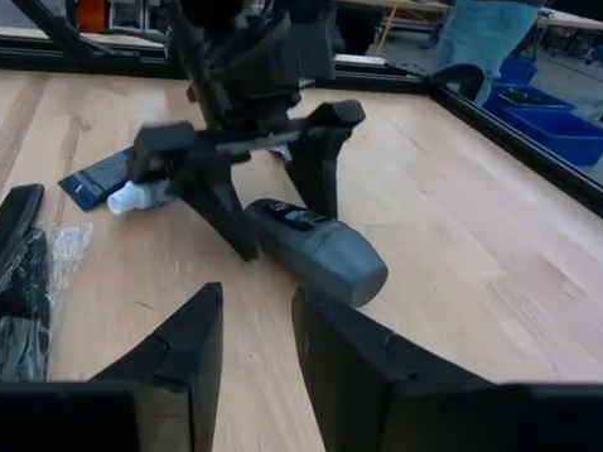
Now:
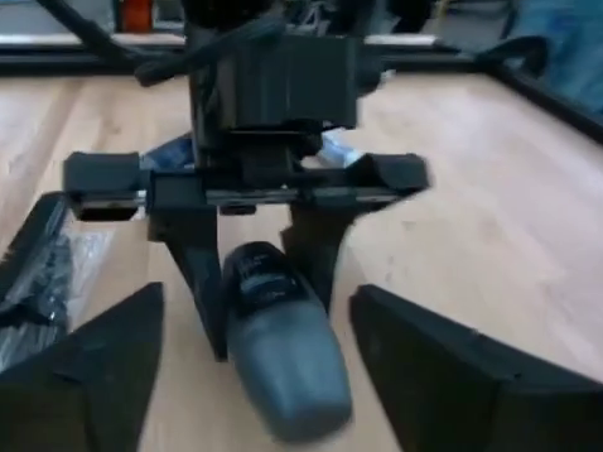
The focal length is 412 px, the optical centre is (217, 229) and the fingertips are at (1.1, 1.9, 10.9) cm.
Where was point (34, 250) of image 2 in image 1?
[11, 242]
